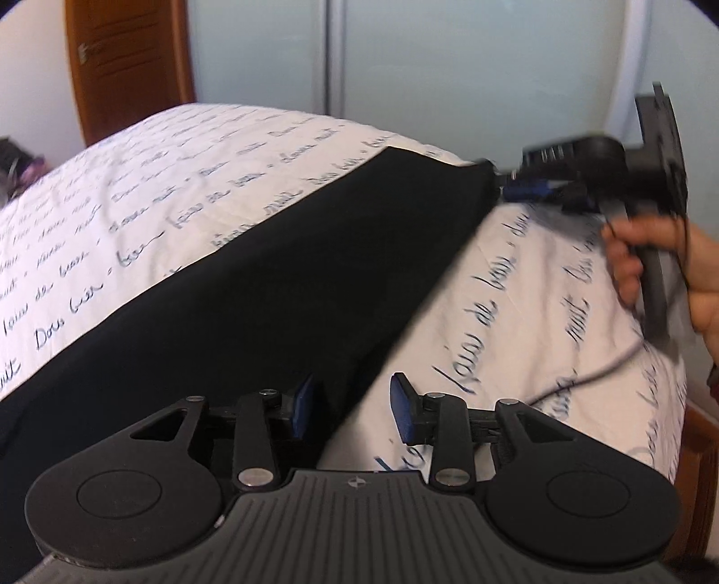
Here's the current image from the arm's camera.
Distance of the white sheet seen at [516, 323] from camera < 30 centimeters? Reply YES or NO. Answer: YES.
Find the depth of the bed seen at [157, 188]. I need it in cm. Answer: 30.9
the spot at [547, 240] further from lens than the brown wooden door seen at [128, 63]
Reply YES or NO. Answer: NO.
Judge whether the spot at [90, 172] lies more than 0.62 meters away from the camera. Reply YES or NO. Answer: NO.
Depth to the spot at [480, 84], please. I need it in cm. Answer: 58.1
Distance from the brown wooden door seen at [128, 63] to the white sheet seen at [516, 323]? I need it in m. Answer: 2.647
